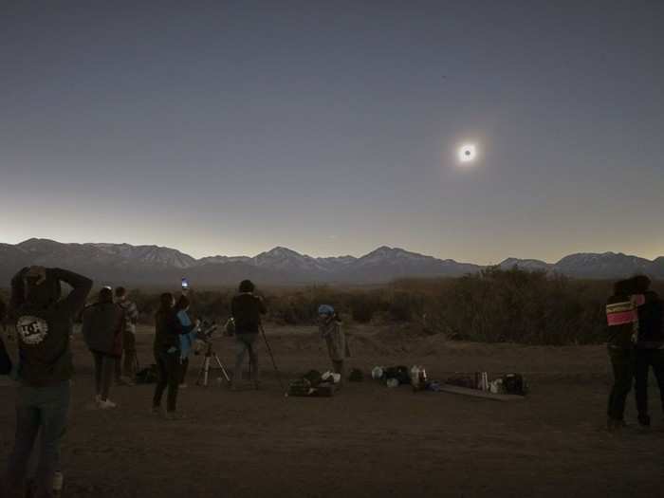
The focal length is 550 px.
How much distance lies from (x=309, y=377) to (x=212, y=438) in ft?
14.3

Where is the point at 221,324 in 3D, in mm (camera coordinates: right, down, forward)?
(-5208, 3576, 25781)

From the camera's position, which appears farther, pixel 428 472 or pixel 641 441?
pixel 641 441

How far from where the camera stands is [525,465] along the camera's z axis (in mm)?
6340

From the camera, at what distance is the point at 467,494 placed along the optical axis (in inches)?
214

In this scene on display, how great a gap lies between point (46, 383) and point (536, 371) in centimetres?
1180

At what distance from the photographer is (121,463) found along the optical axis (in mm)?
6504

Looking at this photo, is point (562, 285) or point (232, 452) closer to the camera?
point (232, 452)

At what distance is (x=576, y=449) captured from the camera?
7035 mm

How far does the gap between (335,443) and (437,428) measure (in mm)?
1782

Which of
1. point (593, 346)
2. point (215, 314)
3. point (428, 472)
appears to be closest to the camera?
point (428, 472)

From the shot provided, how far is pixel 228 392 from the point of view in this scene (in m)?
11.6

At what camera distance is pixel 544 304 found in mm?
19844

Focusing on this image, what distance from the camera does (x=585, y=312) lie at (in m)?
19.5

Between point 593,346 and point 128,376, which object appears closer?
point 128,376

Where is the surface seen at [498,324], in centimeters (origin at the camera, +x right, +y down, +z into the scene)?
(590, 269, 1941)

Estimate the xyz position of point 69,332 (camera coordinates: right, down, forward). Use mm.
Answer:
(-2301, 732, 4801)

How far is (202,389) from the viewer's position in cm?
1197

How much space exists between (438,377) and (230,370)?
5.42 meters

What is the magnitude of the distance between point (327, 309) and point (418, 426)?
13.3ft

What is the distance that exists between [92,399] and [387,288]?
29189 millimetres

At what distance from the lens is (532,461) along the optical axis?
21.3ft

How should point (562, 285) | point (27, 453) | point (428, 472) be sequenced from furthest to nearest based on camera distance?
point (562, 285), point (428, 472), point (27, 453)
